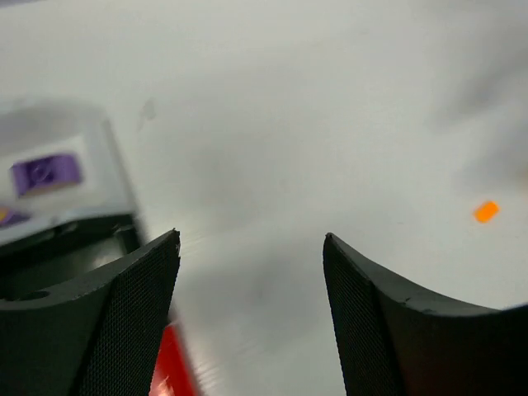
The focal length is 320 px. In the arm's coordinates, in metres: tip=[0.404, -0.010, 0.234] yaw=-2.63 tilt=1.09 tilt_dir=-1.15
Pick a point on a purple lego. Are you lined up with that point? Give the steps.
Purple lego: pixel (35, 176)
Spot straight below the gripper: (222, 253)
Error right in the picture ≈ -0.196 m
Error up in the picture ≈ 0.072 m
Picture right, in the arm's axes = (cos(yaw), sin(yaw)) = (cos(-2.63), sin(-2.63)) = (-0.872, -0.490)
Picture up, in the arm's axes = (-sin(yaw), cos(yaw)) = (0.490, -0.872)
Move = error right · picture right + error up · picture up = -0.196 · (-0.872, -0.490) + 0.072 · (0.490, -0.872) = (0.206, 0.033) m
New position = tip + move = (0.404, -0.010) + (0.206, 0.033) = (0.610, 0.023) m
Distance to move = √(0.206² + 0.033²) = 0.209 m
Lined up (within 0.02 m)? 0.209 ≥ 0.02, so no
